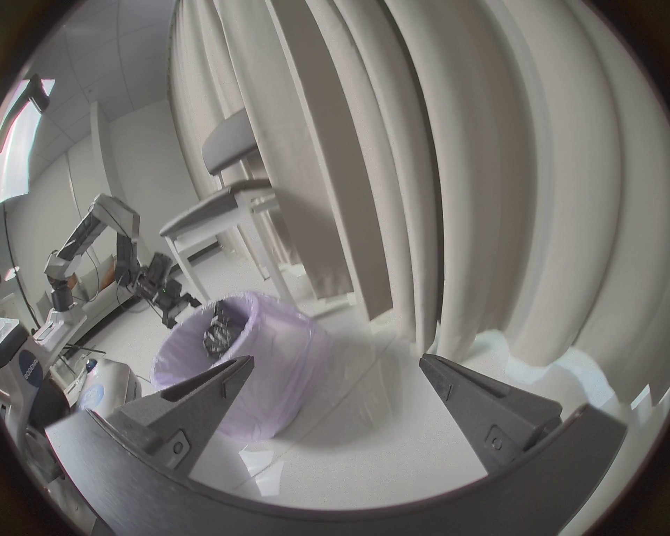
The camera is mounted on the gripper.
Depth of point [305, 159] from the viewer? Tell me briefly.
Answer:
That's 40.7cm.
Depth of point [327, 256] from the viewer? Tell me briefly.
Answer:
That's 53.9cm.
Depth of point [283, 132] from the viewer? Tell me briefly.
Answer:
That's 37.6cm.
